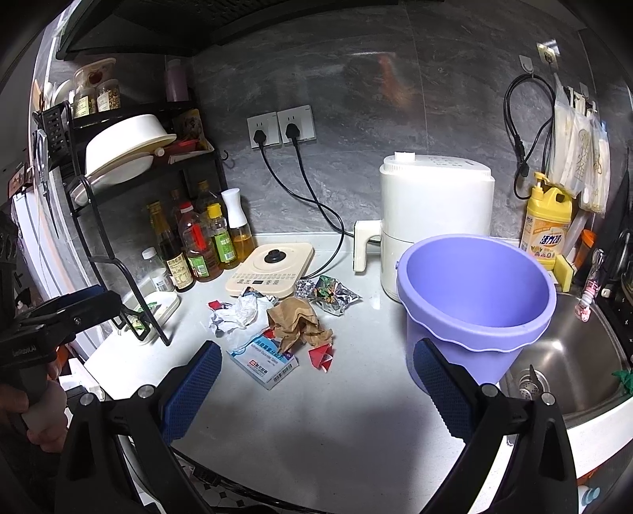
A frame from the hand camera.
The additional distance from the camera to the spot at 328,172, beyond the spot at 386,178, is 22cm.
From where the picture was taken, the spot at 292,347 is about 39cm away.
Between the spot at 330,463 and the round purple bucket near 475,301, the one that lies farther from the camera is the round purple bucket near 475,301.
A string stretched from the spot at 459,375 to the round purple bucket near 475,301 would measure 31cm.
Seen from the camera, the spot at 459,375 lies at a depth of 7cm.
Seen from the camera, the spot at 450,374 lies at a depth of 8cm.
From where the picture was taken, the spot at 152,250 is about 54cm away.
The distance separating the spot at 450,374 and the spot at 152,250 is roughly 68cm.
